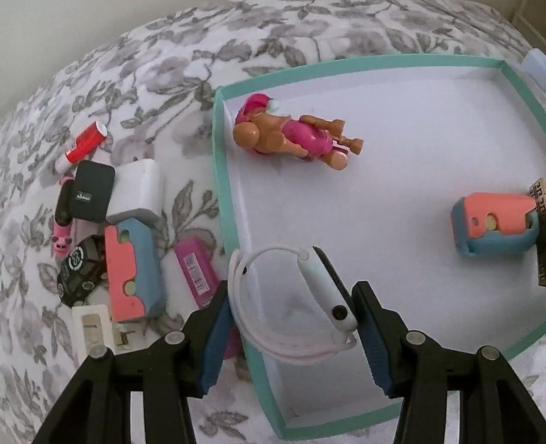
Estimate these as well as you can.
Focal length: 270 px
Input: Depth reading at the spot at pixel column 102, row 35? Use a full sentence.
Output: In this image, the depth of the spot at pixel column 102, row 35 is roughly 13 in.
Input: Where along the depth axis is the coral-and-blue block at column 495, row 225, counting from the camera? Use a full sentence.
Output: In this image, the depth of the coral-and-blue block at column 495, row 225 is roughly 5 in.
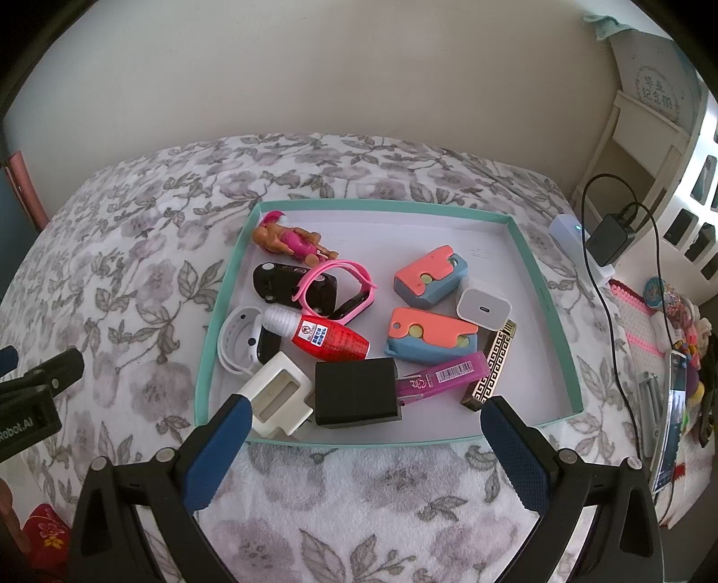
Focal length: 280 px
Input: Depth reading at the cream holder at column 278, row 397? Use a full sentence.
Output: In this image, the depth of the cream holder at column 278, row 397 is roughly 7 in.
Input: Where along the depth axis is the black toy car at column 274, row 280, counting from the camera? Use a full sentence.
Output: In this image, the depth of the black toy car at column 274, row 280 is roughly 8 in.
